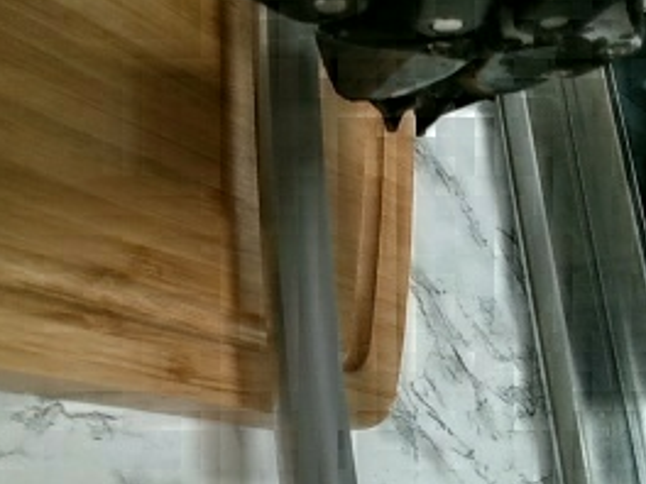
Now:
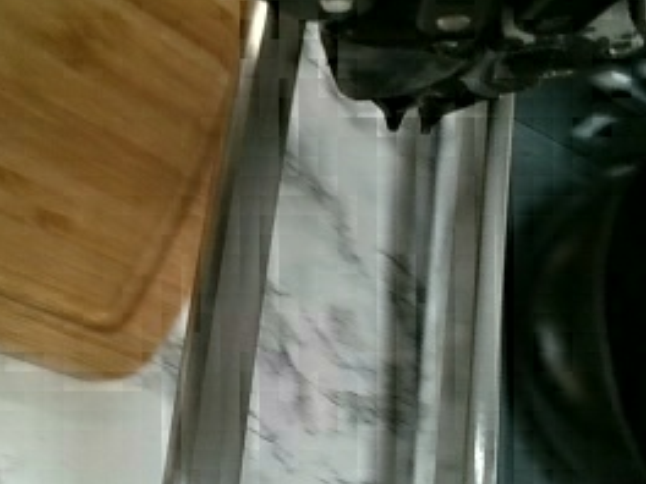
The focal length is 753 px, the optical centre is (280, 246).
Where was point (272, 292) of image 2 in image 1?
[433, 291]
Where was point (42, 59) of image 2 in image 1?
[225, 50]
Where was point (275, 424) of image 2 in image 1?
[468, 437]
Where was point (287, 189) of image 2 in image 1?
[418, 173]
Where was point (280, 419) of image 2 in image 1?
[471, 430]
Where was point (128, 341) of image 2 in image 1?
[372, 376]
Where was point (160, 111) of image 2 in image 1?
[334, 101]
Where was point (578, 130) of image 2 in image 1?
[645, 80]
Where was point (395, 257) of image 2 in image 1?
[508, 233]
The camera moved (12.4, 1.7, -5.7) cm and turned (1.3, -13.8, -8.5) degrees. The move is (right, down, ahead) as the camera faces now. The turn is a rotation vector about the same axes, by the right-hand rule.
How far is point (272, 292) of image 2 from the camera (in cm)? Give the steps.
In image 1: (433, 291)
Lens distortion: small
With the camera's turn undone = (433, 291) rotated by (-1.3, 13.8, 8.5) degrees = (625, 351)
Parallax in x = 625 - 272 = 353 px
Pixels from centre = 625 - 280 = 345 px
Depth = (focal length * move right - pixels from centre * move ahead) / parallax = (753 * 12.4 - 345 * (-5.7)) / 353 = (9337.2 - (-1966.5)) / 353 = 11303.7 / 353 = 32.0 cm
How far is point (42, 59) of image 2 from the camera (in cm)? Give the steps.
In image 1: (225, 50)
Lens distortion: small
With the camera's turn undone = (225, 50) rotated by (-1.3, 13.8, 8.5) degrees = (436, 73)
Parallax in x = 436 - 42 = 394 px
Pixels from centre = 436 - 280 = 156 px
Depth = (focal length * move right - pixels from centre * move ahead) / parallax = (753 * 12.4 - 156 * (-5.7)) / 394 = (9337.2 - (-889.2)) / 394 = 10226.4 / 394 = 26.0 cm
